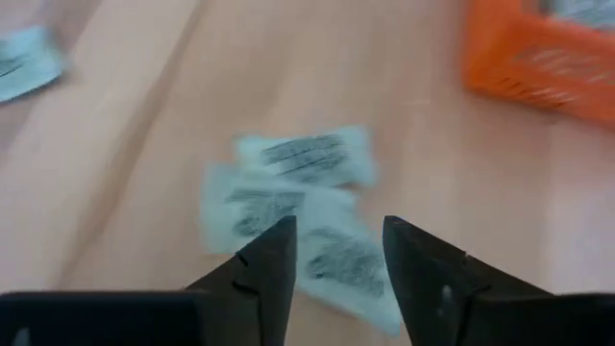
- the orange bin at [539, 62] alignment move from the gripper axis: 8.2 cm to the right; 5.4 cm up
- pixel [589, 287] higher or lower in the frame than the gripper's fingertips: lower
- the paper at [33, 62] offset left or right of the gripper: 13.1 cm to the left
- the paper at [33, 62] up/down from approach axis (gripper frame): 5.4 cm up
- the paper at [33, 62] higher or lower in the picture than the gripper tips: higher
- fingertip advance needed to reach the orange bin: 3.7 cm
